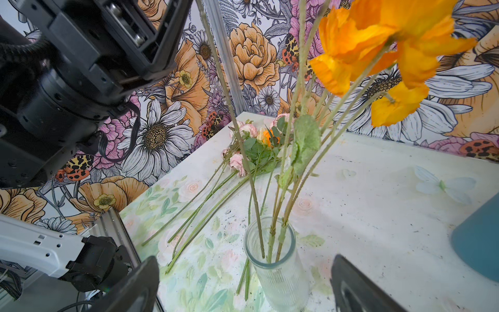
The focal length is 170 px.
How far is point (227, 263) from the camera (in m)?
0.42
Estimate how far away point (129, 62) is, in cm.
13.9
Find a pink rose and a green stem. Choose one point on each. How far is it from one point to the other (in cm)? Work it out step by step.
Pink rose: at (236, 159), depth ≈ 57.9 cm
Green stem: at (200, 192), depth ≈ 58.0 cm
Difference across the image ≈ 15.7 cm
Depth difference = 58.0 - 57.9 = 0.1 cm
Total distance = sqrt(difference across the image^2 + depth difference^2) = sqrt(15.7^2 + 0.1^2) = 15.7 cm
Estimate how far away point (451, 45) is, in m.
0.09
